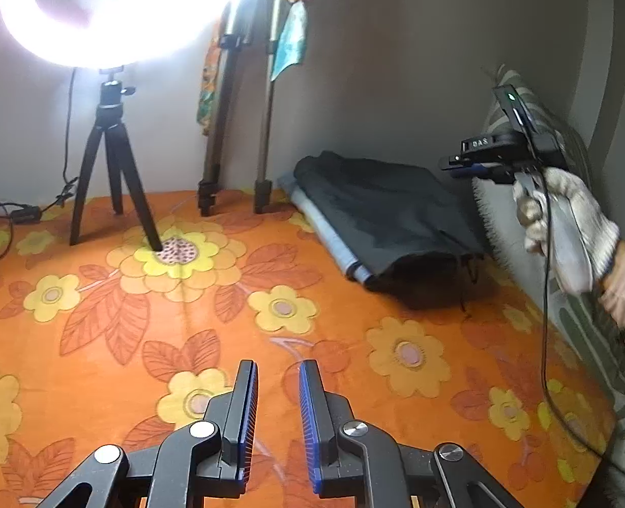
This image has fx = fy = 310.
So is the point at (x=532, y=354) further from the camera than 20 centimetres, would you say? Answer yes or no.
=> yes
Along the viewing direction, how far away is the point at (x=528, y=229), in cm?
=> 27.9 centimetres
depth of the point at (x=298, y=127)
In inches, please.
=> 19.7 inches
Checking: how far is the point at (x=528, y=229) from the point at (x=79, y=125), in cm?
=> 58.7 centimetres
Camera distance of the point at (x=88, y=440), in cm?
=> 14.3 centimetres
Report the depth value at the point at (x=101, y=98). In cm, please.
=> 24.3 centimetres
